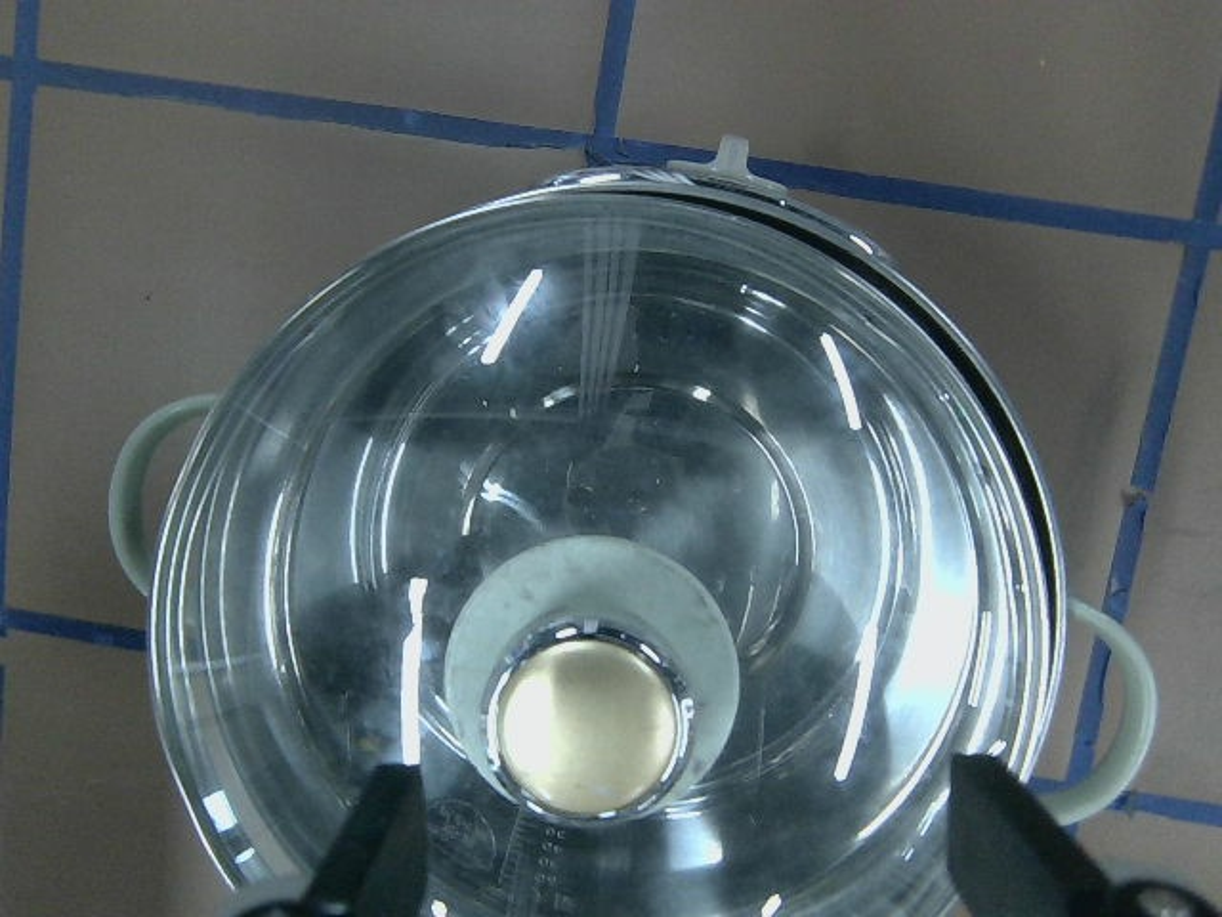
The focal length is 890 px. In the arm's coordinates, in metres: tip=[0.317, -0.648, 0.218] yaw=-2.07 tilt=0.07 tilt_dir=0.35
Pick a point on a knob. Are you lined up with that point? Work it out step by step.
Knob: at (590, 717)
Where the gripper would land: (678, 729)
Gap right in the image ≈ -0.018 m
Gap up in the image ≈ 0.002 m
Image right, in the arm's axes = (cos(yaw), sin(yaw)) = (cos(-2.07), sin(-2.07)) = (-0.479, -0.878)
Image up, in the arm's axes = (-sin(yaw), cos(yaw)) = (0.878, -0.479)
Move = gap right × image right + gap up × image up = -0.018 × (-0.479, -0.878) + 0.002 × (0.878, -0.479) = (0.010, 0.015) m
New position = tip + move = (0.317, -0.648) + (0.010, 0.015) = (0.327, -0.633) m
Distance to move = √(0.010² + 0.015²) = 0.018 m
Lined up (within 0.02 m)? 0.018 < 0.02, so yes
